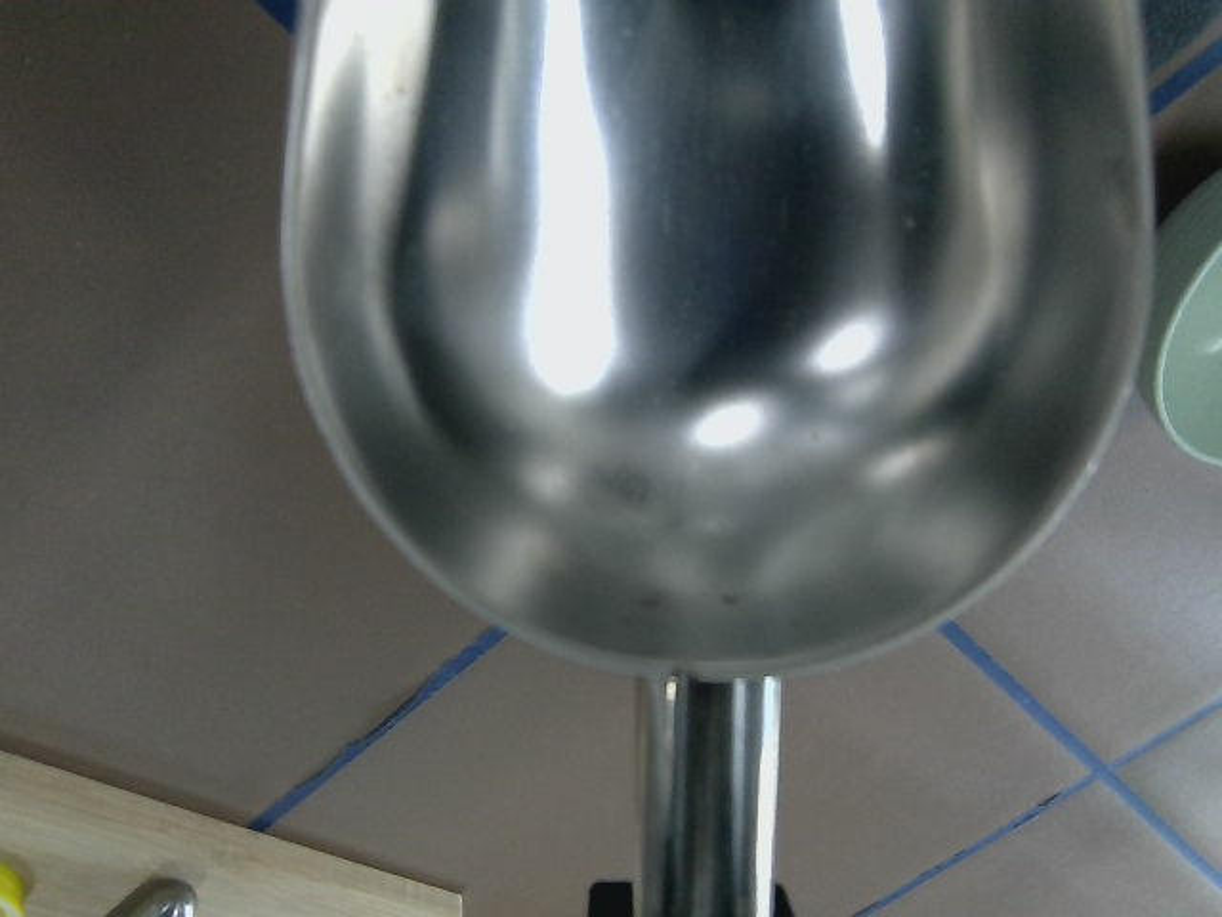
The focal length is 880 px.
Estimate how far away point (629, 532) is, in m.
0.113
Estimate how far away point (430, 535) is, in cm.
11.1
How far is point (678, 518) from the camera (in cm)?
11.4
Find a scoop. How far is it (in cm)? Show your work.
Location: (715, 319)
Endpoints: (338, 458), (1095, 458)
Span in pixels = 1095 - 338 = 757 px
True span ≈ 10.2 cm
Distance = focal length × true span / span in pixels = 880 × 10.2 / 757 = 11.9 cm
